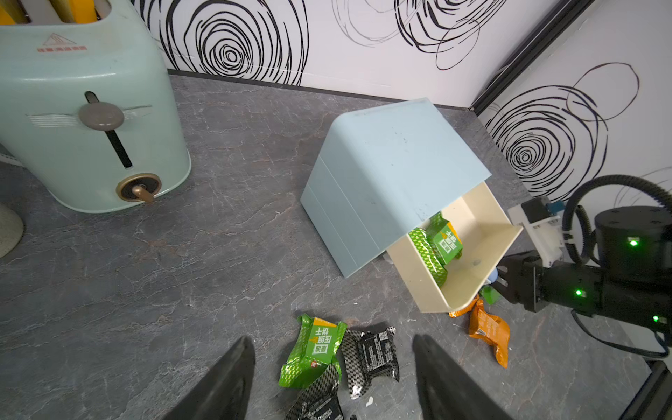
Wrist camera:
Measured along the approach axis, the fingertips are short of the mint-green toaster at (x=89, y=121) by 11.1 cm.
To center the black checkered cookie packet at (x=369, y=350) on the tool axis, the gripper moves 4.4 cm to the right and 18.5 cm down.
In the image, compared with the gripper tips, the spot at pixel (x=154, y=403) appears lower.
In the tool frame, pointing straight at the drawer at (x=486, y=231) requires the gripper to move down.
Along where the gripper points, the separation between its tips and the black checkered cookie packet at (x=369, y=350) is 12.3 cm.
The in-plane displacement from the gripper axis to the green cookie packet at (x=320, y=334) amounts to 1.5 cm to the left and 15.6 cm down.
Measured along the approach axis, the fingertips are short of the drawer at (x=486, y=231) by 21.6 cm.
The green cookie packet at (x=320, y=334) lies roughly 19.8 cm from the fingertips.
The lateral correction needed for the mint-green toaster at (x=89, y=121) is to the left.
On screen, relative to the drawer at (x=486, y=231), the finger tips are lower.
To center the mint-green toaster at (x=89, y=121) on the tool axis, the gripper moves 17.1 cm to the left and 6.7 cm up.
